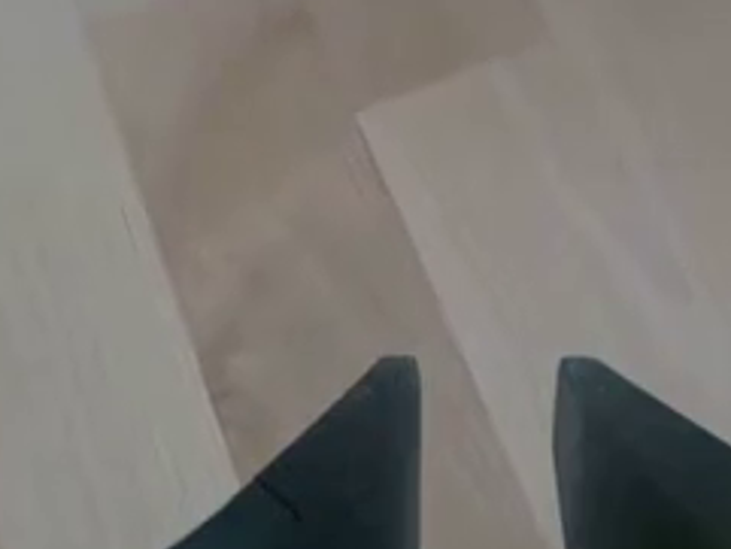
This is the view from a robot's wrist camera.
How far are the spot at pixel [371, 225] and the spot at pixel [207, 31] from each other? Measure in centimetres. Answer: 6.0
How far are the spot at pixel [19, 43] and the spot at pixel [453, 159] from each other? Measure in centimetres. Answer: 10.0
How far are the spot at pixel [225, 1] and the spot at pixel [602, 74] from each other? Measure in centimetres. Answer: 8.4
